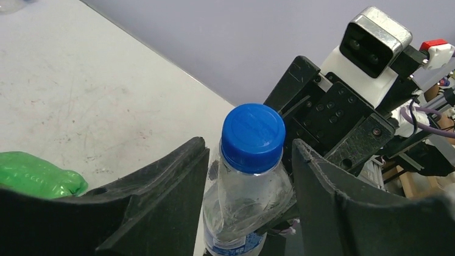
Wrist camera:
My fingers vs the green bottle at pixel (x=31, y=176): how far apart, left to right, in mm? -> 310 millimetres left
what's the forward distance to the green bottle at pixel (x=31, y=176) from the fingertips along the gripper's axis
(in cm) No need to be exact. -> 8 centimetres
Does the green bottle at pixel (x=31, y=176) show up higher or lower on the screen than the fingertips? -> lower
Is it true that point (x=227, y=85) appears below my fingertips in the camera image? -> no
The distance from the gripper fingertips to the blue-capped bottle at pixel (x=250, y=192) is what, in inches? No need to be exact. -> 1 inch
